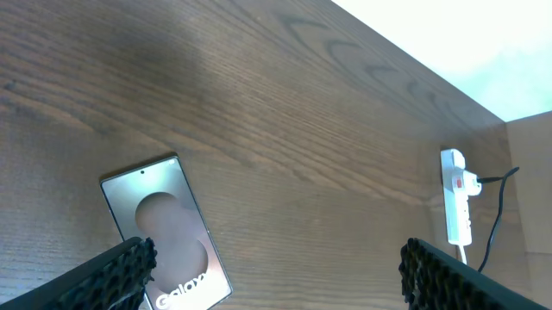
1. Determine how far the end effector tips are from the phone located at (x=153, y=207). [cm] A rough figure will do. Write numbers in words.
Twenty-two centimetres.
